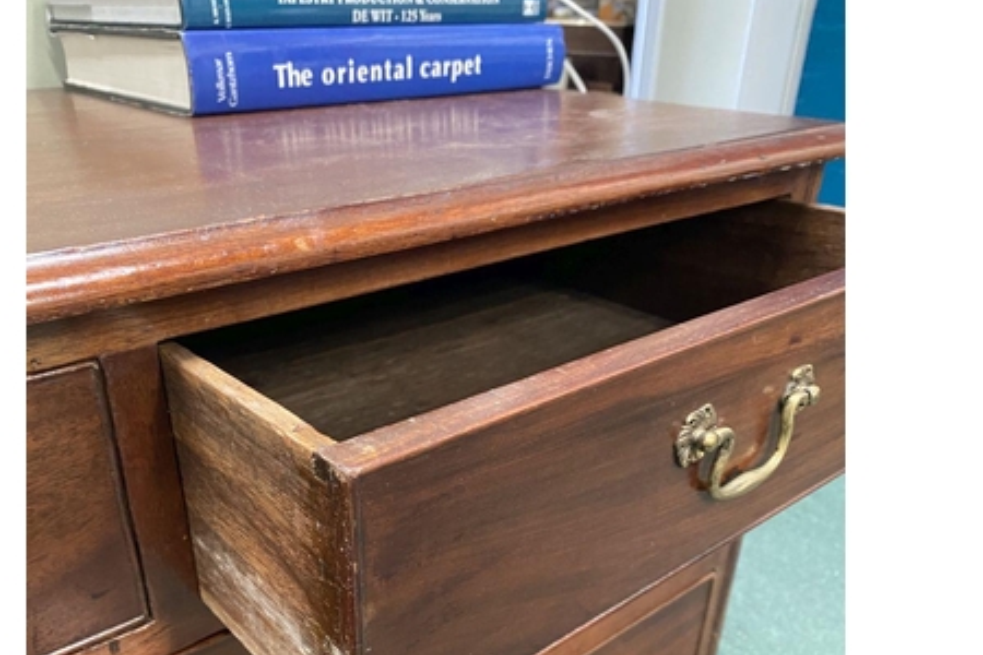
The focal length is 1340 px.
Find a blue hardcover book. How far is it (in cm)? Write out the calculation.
Position in the image: (306, 64)
Edges: (66, 68), (564, 55)
Apparent span = sqrt((564 - 66)^2 + (68 - 55)^2) = 498 px
Physical span: about 35.4 cm
Distance from the camera = focal length * physical span / apparent span = 1340 * 35.4 / 498 = 95.3 cm
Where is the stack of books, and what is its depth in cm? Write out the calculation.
Position in the image: (300, 40)
Edges: (51, 31), (562, 40)
Apparent span = sqrt((562 - 51)^2 + (40 - 31)^2) = 511 px
Physical span: about 36.0 cm
Distance from the camera = focal length * physical span / apparent span = 1340 * 36.0 / 511 = 94.4 cm
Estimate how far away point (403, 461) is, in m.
0.610
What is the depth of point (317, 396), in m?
0.827
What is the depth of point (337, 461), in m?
0.603
